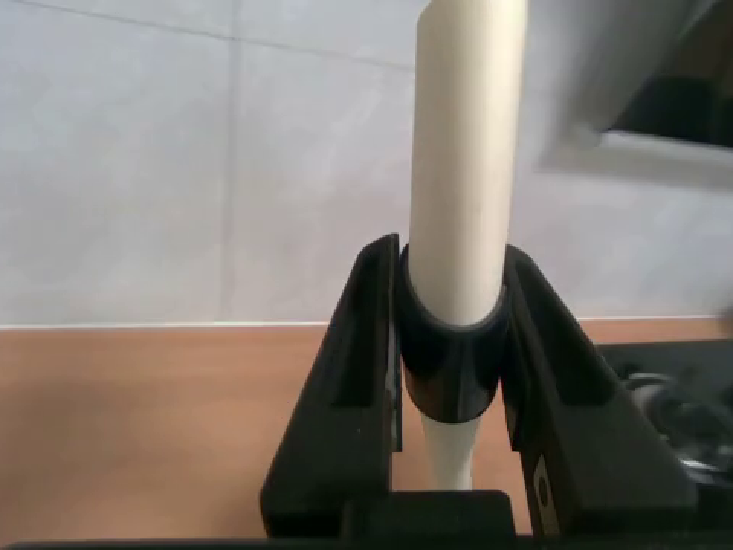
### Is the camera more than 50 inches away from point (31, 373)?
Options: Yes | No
No

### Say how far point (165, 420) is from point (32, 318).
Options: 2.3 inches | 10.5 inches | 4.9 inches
10.5 inches

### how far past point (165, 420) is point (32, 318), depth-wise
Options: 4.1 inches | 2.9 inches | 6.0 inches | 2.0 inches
4.1 inches

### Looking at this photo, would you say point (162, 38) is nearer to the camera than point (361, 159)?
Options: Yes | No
Yes

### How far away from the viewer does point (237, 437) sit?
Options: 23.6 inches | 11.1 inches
23.6 inches

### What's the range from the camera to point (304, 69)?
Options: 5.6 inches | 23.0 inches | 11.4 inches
23.0 inches

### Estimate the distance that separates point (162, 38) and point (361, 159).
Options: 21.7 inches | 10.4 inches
10.4 inches

